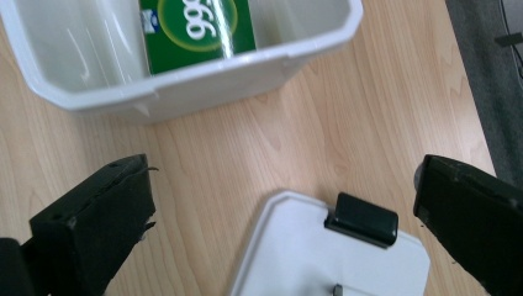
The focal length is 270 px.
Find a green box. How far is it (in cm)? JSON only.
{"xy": [196, 30], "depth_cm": 18.5}
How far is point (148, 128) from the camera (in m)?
0.250
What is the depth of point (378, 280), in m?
0.252
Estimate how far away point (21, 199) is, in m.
0.228
